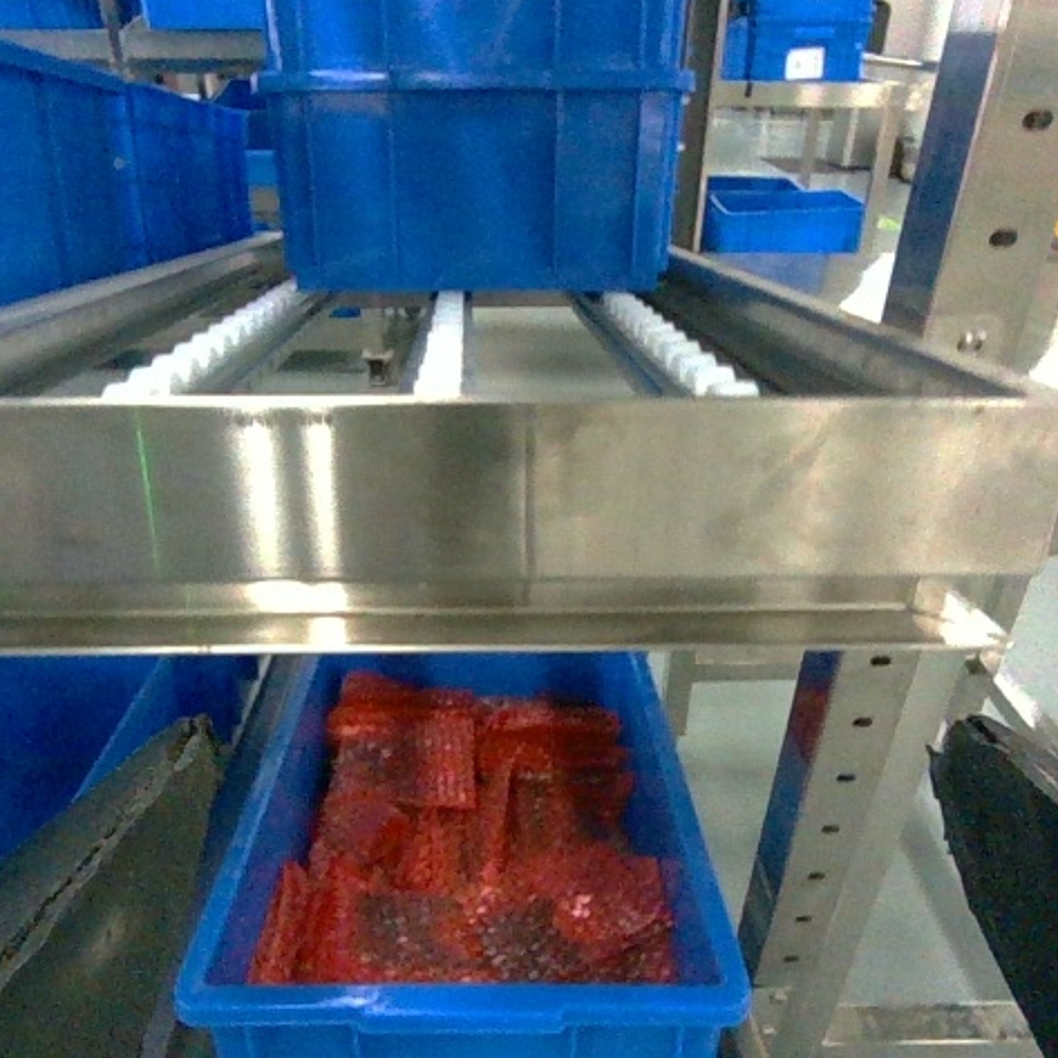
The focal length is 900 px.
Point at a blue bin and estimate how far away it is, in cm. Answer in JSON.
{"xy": [408, 1018], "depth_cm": 52.6}
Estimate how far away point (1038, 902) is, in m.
0.083
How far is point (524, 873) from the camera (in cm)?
71.4
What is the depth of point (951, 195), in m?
0.404
